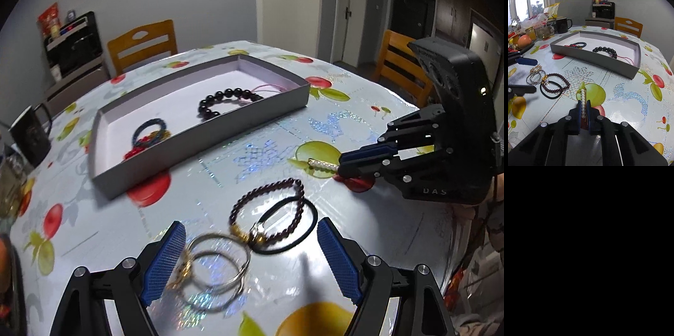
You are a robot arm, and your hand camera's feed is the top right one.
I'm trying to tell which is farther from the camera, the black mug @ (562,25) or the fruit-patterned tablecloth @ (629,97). The black mug.
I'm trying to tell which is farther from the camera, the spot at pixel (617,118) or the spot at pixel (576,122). The spot at pixel (617,118).
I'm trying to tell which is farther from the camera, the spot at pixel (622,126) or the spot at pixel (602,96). The spot at pixel (602,96).
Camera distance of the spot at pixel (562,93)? 144 millimeters.
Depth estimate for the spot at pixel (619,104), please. 132 millimeters.
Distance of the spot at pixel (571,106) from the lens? 128 millimeters.
